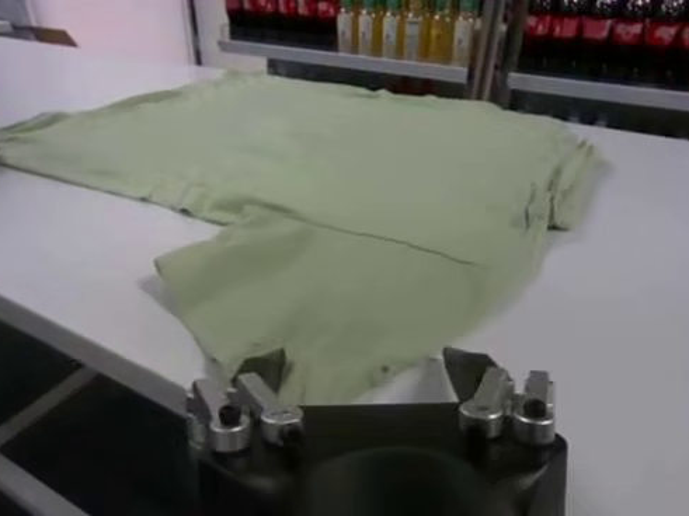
Operator: point (475,297) further from lens than the shirt at (338,182)
Robot: No
Operator: I'm checking: point (164,303) further than 17 cm from the camera?
Robot: Yes
Operator: Please verify whether the lens is less than 100 cm from point (279,114).
Robot: Yes
